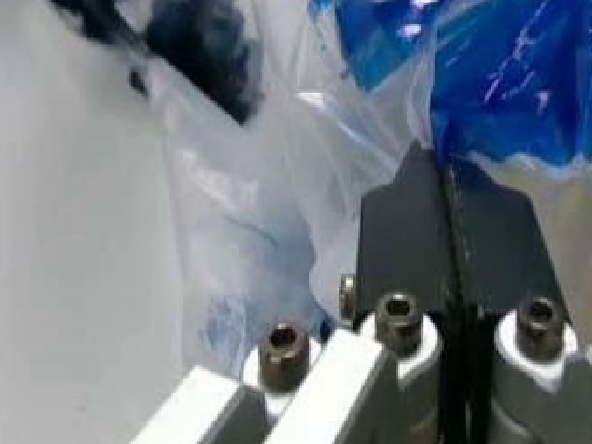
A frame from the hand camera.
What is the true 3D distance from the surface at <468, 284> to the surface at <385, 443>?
around 29 millimeters
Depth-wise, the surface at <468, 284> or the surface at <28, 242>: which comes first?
the surface at <468, 284>
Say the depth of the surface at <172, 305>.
around 232 millimeters
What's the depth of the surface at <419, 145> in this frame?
around 134 millimeters
